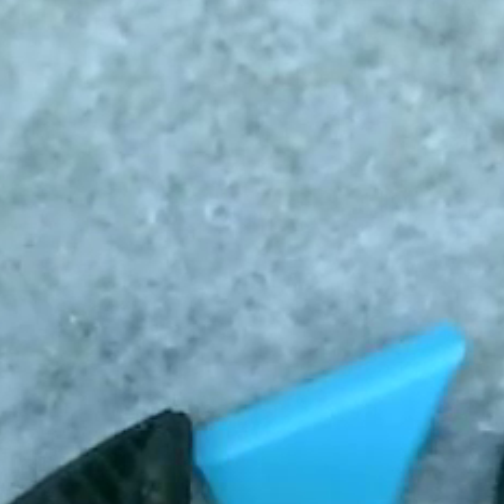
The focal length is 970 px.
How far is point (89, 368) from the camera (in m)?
0.122
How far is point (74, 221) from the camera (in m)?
0.116
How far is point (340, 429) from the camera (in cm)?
11.2
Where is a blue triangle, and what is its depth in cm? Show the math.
Pixel: (306, 468)
Endpoints: (214, 422), (395, 501)
Apparent span = √((395 − 214)² + (501 − 422)²) = 197 px
Actual span ≈ 2.3 cm
Distance = focal length × actual span / apparent span = 970 × 2.3 / 197 = 11.3 cm
